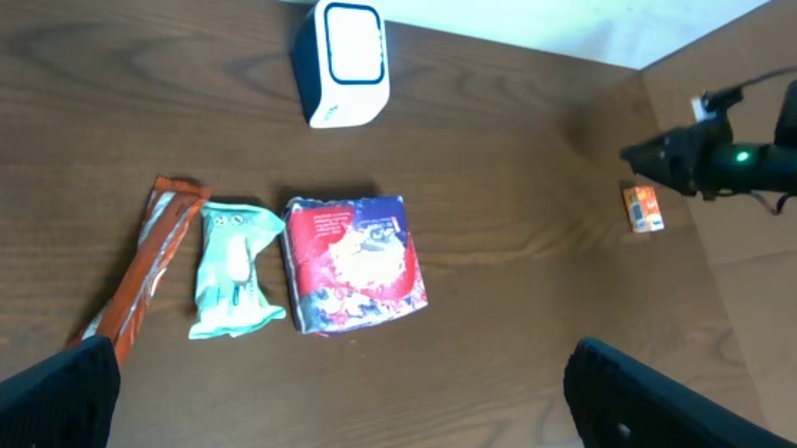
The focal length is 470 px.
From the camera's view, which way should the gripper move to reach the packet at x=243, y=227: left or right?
left
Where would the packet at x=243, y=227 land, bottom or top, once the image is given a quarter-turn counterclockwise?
bottom
